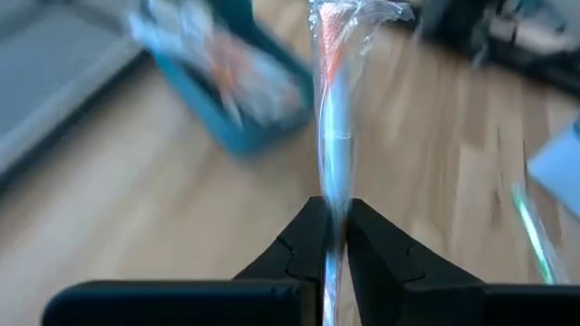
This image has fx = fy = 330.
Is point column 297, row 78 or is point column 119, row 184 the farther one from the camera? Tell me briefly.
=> Farther: point column 297, row 78
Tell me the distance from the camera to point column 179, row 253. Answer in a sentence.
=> Its depth is about 30.4cm.
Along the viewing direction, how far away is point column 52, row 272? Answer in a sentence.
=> I'd say 28.1cm.
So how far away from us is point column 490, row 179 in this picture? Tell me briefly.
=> 40.4cm from the camera.
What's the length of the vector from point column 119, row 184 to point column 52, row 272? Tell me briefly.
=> Estimated: 9.1cm.
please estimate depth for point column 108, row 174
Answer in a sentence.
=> It's 33.6cm away.
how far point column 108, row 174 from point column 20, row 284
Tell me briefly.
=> Estimated: 11.3cm.
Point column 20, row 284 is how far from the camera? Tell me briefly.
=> Around 27.3cm.
